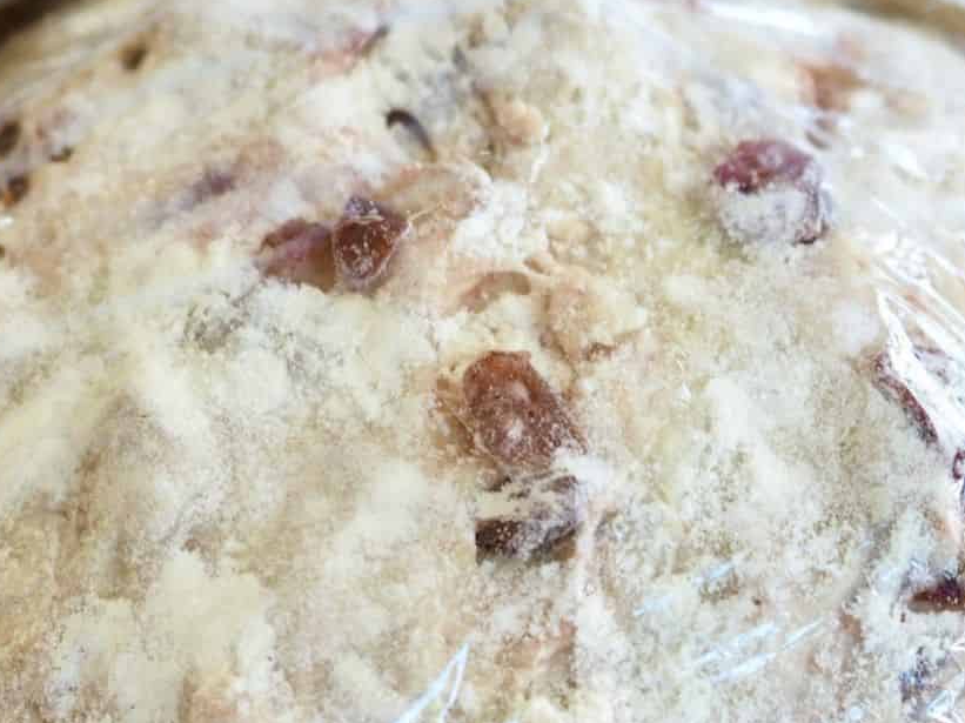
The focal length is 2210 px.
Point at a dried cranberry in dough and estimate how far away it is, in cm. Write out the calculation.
Location: (515, 412)
Edge pixels: (473, 362), (554, 456)
Apparent size = √((554 - 473)² + (456 - 362)²) = 124 px
Physical size ≈ 1.4 cm
Depth = focal length · physical size / apparent size = 2210 · 1.4 / 124 = 25.0 cm
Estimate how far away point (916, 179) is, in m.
0.277
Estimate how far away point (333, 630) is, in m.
0.245
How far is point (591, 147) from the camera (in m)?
0.270
